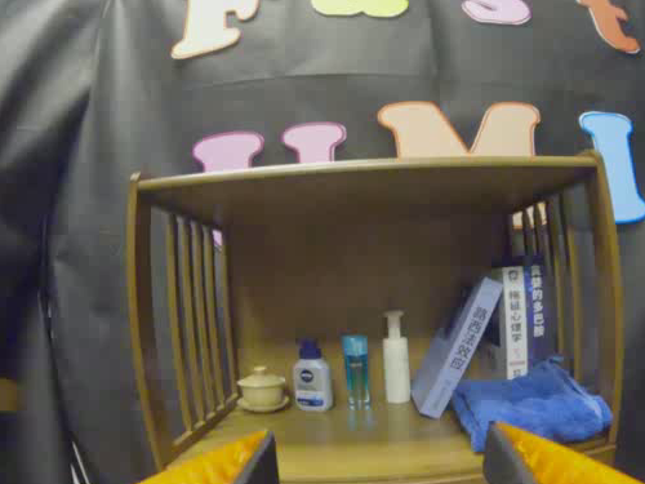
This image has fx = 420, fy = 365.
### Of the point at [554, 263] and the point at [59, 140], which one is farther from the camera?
point at [59, 140]

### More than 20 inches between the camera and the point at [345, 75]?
Yes.

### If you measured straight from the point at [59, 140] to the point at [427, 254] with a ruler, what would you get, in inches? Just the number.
31.9

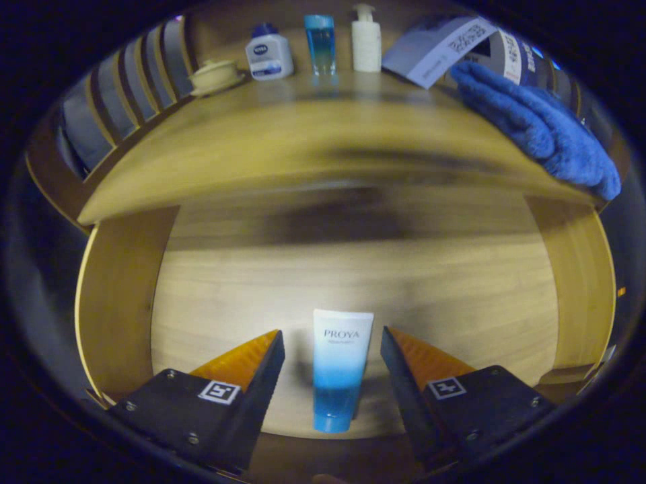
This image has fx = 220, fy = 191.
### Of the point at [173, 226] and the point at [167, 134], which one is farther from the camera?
point at [173, 226]

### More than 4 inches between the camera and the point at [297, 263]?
Yes.

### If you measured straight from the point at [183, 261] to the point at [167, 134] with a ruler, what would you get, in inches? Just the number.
6.5

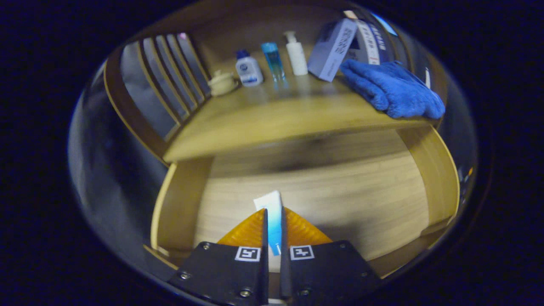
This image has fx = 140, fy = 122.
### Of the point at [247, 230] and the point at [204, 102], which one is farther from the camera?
point at [204, 102]

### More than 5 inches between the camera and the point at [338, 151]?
Yes.

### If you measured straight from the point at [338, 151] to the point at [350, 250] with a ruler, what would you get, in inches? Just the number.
9.6

